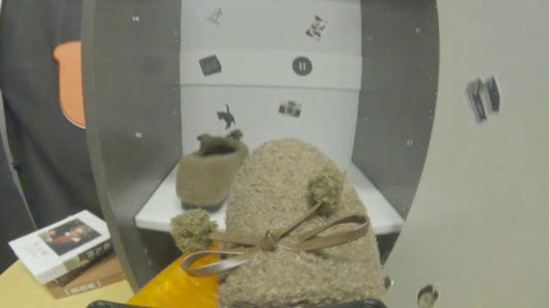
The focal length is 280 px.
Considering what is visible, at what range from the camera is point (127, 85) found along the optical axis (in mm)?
275

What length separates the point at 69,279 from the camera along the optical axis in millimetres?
426

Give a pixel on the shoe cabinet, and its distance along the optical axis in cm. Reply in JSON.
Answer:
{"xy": [129, 74], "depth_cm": 27.5}

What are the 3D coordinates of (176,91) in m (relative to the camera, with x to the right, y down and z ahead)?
(-0.172, -0.127, 0.454)

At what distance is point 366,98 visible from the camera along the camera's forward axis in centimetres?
46.9

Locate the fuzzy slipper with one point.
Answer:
(296,226)

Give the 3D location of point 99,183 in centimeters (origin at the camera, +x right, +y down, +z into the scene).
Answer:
(-17.9, 4.0, 24.2)

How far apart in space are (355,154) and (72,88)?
733 mm

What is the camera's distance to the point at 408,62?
1.061 feet

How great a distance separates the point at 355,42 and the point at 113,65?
0.42 m

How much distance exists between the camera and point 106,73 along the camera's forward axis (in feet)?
0.75

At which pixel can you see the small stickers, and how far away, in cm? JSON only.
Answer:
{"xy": [302, 65], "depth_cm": 47.7}

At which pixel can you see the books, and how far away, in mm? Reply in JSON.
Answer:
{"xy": [65, 248], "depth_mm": 446}

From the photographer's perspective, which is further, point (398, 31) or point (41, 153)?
point (41, 153)

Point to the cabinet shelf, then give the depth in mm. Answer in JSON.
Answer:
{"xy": [158, 209], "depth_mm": 324}

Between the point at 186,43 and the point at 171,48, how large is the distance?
0.181 ft

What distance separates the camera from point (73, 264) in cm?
43.4

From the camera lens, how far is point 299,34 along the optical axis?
0.46m

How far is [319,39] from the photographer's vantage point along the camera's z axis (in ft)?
1.52

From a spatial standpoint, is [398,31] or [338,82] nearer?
[398,31]

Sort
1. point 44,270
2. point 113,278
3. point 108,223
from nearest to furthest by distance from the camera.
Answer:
1. point 108,223
2. point 44,270
3. point 113,278

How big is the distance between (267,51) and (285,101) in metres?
0.11
